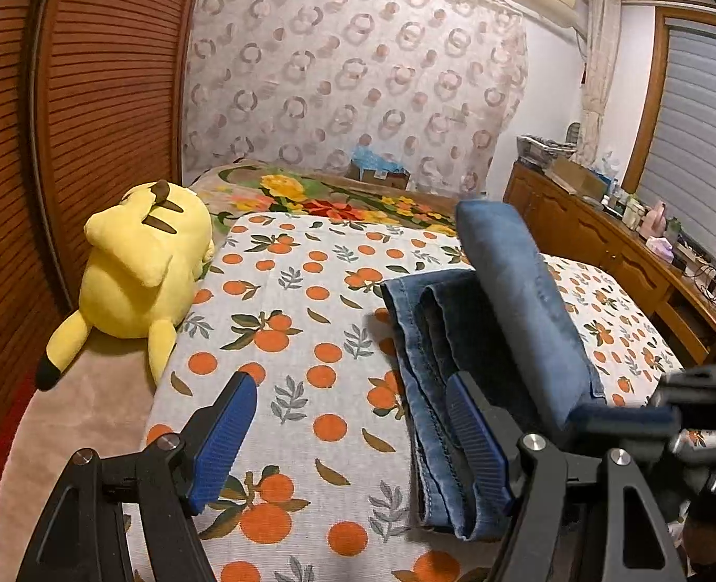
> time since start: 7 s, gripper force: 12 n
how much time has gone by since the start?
7 s
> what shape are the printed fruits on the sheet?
round
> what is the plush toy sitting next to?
the bed
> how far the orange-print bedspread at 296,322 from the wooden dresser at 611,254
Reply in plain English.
Between the orange-print bedspread at 296,322 and the wooden dresser at 611,254, the distance is 1.716 meters.
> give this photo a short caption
robot gripper folding jeans on a bed
